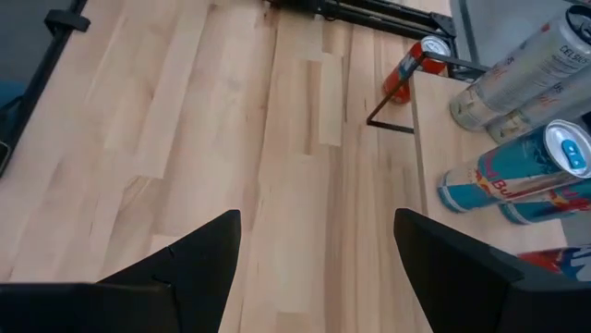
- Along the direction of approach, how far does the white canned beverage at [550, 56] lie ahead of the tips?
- About 215 mm.
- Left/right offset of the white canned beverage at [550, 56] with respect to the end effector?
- Probably 242 mm right.
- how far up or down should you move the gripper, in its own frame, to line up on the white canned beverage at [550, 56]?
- It's 56 mm up.
